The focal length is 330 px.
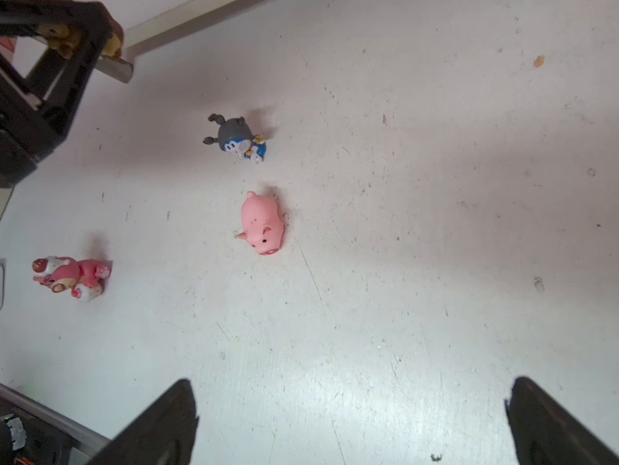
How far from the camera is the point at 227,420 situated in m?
0.309

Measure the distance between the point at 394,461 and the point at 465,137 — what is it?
0.707ft

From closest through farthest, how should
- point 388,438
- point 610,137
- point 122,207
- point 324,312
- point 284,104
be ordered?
1. point 610,137
2. point 388,438
3. point 324,312
4. point 284,104
5. point 122,207

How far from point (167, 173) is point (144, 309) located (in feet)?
0.449

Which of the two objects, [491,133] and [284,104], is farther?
[284,104]

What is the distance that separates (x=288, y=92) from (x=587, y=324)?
0.930 ft

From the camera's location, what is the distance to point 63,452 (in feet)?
1.340

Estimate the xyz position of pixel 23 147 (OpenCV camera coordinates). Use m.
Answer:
(-0.124, -0.036, 0.161)

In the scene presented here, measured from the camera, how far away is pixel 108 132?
0.454m

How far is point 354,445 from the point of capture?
0.248 metres

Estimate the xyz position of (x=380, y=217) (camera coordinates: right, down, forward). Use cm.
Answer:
(5.6, -1.2, 25.3)

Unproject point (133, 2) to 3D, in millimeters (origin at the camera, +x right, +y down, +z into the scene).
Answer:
(-170, -210, 335)

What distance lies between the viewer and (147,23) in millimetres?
323

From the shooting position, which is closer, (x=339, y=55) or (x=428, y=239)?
(x=428, y=239)

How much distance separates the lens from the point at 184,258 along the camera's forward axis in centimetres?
35.9

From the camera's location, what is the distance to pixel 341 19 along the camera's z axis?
0.289m

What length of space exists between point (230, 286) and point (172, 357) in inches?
3.66

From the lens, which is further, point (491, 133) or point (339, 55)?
point (339, 55)

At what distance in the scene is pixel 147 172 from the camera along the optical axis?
40.3 cm

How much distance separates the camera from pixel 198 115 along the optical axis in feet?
1.219

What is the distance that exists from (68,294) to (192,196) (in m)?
0.223

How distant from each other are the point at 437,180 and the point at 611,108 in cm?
11.3

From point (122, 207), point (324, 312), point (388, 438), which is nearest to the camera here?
point (388, 438)
